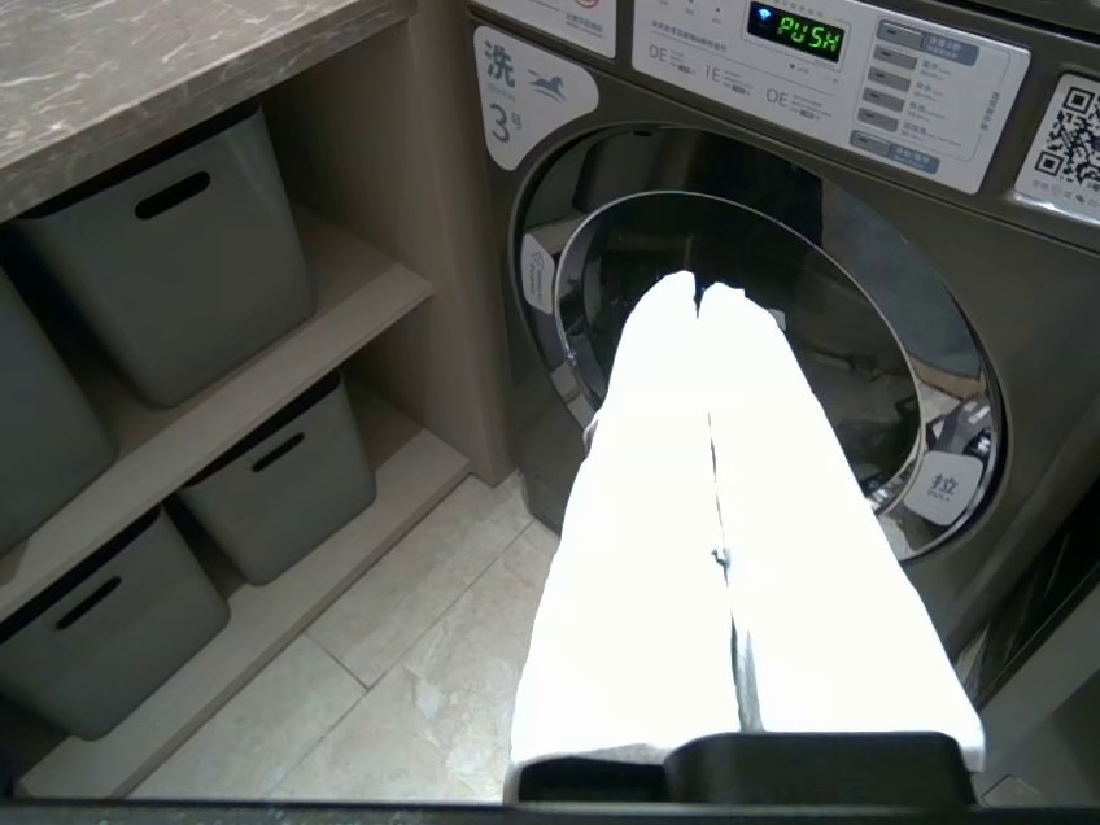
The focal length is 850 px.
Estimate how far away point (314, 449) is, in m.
1.18
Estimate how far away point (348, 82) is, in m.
0.95
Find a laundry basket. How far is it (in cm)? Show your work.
Location: (166, 245)
Edge pixels: (82, 318), (290, 212)
Size in the image = sqrt((290 - 82)^2 + (318 - 212)^2) = 233 px
Physical size: about 23.2 cm
Distance = focal length * physical size / size in the image = 850 * 23.2 / 233 = 84.6 cm
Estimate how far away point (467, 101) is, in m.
0.87
